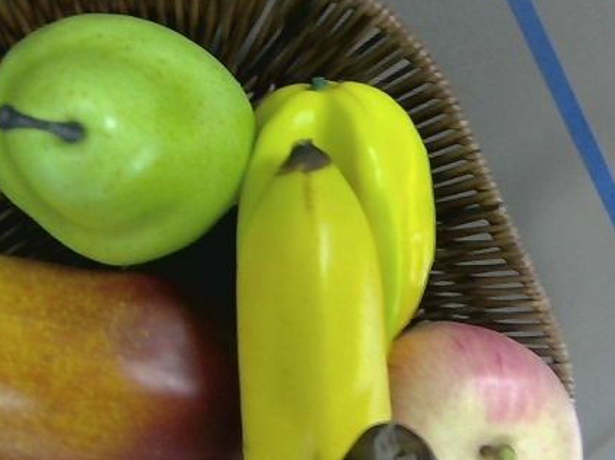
Operator: Of the green pear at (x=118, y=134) and the red apple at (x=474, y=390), how many sit further left in the photo than the red apple: one or none?
Robot: one
Operator: If the camera rolled a half turn around its lens axis, which side of the image would the red apple be on, left or right?
Robot: left
Operator: If this photo were mirrored side-to-side, on which side of centre would the green pear be: right or left?
Robot: right
Operator: Reading the image line by line, starting at the top like a page of text, which of the red apple or the green pear comes earlier?
Robot: the green pear
